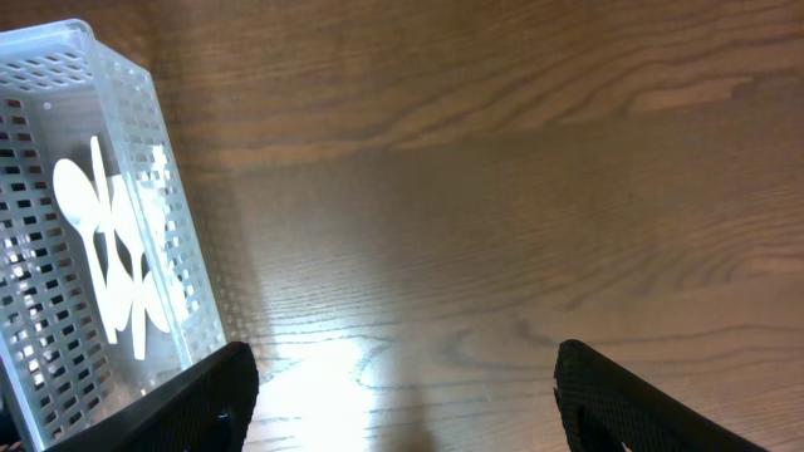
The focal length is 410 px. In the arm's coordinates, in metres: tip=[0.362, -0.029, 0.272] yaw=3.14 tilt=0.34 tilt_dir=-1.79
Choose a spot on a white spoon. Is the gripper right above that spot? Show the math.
White spoon: at (77, 199)
Going straight down, the gripper lands at: (376, 230)
Error right in the image: about -0.252 m
Error up in the image: about 0.030 m
Image right, in the arm's axes = (cos(yaw), sin(yaw)) = (cos(3.14), sin(3.14)) = (-1.000, 0.002)
Image up, in the arm's axes = (-sin(yaw), cos(yaw)) = (-0.002, -1.000)
Move = error right * image right + error up * image up = -0.252 * (-1.000, 0.002) + 0.030 * (-0.002, -1.000) = (0.252, -0.031) m
New position = tip + move = (0.362, -0.029) + (0.252, -0.031) = (0.614, -0.060) m
Length of the move = sqrt(0.252^2 + (-0.031)^2) = 0.254 m
Lined up (within 0.02 m)? 0.254 >= 0.02, so no
